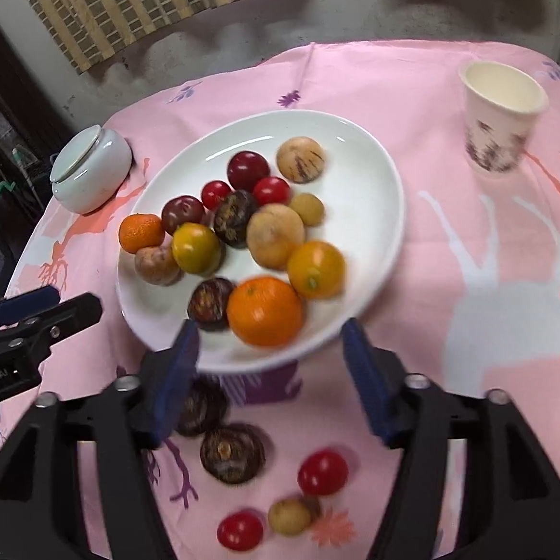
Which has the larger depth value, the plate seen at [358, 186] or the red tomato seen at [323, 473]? the plate
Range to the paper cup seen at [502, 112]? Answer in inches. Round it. approximately 5 inches
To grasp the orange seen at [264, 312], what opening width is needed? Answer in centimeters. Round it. approximately 5 centimeters
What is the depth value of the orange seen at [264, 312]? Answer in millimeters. approximately 170 millimeters
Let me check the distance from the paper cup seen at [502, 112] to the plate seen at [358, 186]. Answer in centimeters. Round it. approximately 13 centimeters
